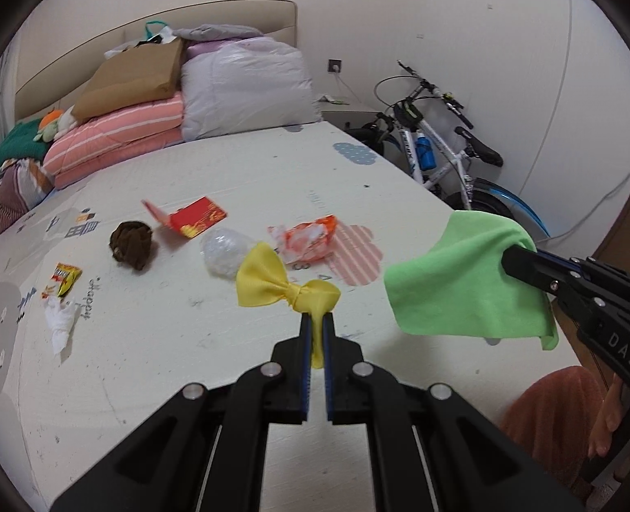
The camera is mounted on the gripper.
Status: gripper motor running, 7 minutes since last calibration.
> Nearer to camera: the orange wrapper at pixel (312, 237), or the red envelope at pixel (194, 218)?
The orange wrapper
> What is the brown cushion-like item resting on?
It is resting on the folded pink bedding.
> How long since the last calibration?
It has been 7 minutes since the last calibration.
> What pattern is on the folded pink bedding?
White stripes
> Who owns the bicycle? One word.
Unknown
